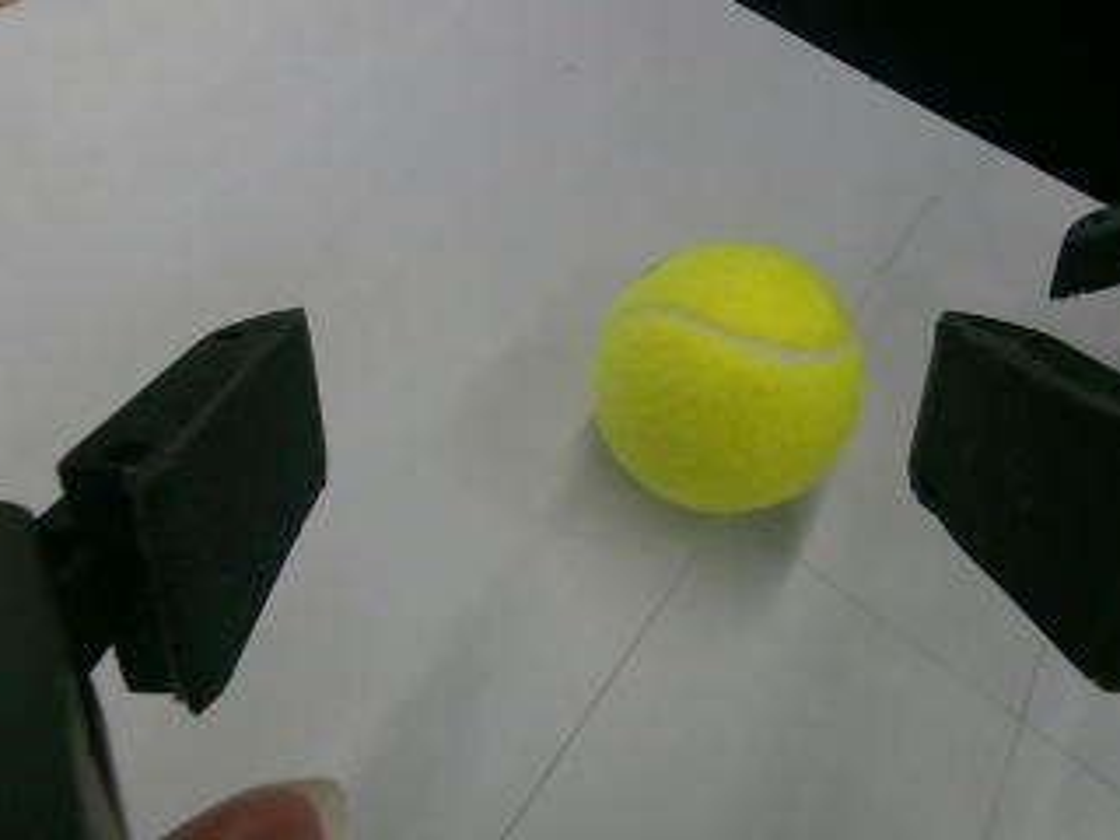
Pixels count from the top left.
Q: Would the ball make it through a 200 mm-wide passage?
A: yes
